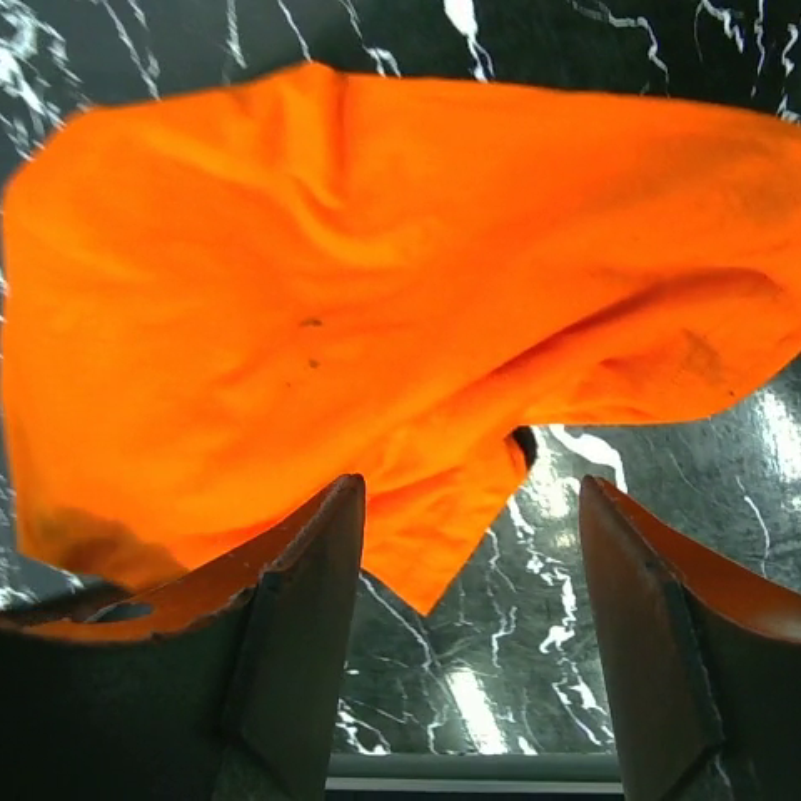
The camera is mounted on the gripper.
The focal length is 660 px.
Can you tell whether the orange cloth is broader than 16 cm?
yes
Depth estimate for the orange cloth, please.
approximately 28.2 cm
